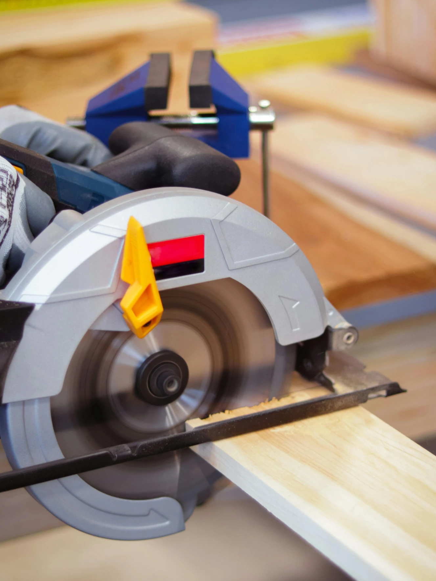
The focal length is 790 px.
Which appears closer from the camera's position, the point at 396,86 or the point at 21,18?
the point at 21,18

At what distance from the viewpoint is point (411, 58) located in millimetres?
4253

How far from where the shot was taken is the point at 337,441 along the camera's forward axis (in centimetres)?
105

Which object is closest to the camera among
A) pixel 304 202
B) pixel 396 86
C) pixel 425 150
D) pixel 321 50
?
pixel 304 202

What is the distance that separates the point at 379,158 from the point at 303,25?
2667mm

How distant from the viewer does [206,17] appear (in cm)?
288

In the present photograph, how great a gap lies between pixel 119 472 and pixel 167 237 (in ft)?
1.08

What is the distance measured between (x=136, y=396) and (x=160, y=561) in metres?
0.34

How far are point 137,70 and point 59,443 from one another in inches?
30.4

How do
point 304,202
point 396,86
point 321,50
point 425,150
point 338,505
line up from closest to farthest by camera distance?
point 338,505 → point 304,202 → point 425,150 → point 396,86 → point 321,50

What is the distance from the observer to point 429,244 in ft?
6.97

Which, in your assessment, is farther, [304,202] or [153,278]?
[304,202]

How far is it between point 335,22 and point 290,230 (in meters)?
3.60

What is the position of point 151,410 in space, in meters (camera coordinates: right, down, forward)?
(-0.09, 0.16, 1.08)

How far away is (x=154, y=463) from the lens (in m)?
1.08

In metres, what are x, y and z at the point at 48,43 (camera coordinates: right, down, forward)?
(-0.56, -0.81, 2.63)

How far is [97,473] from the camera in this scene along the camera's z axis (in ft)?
3.42

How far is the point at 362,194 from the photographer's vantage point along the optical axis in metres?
2.63

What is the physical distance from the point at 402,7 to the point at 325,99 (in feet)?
2.71

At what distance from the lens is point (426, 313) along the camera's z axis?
6.20ft

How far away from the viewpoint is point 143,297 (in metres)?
0.97

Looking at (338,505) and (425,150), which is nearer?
(338,505)

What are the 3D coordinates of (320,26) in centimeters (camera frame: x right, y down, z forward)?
(67, -172, 526)
